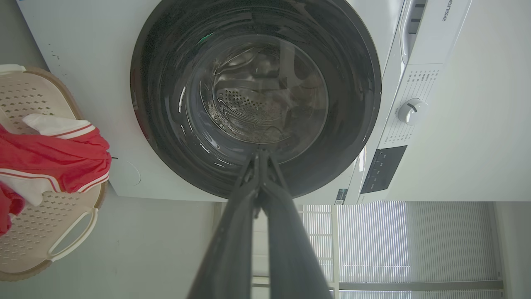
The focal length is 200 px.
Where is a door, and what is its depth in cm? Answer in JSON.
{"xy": [166, 137], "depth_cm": 46.1}
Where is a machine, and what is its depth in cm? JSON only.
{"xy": [83, 50], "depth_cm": 40.1}
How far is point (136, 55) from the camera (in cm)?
37.0
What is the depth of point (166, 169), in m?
0.566
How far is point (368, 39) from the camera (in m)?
0.337
